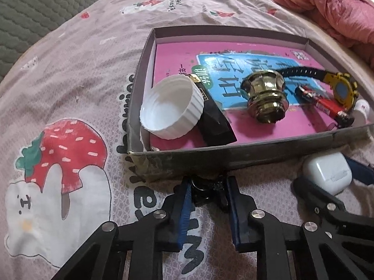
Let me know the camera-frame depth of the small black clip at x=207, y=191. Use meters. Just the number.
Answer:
0.111
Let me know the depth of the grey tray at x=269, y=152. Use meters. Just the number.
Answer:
0.117
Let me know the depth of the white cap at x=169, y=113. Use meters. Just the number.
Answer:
0.117
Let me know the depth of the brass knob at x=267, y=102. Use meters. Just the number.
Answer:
0.131
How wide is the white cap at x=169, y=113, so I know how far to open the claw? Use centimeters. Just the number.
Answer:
4.7
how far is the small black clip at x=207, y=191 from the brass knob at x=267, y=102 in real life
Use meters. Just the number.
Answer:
0.082
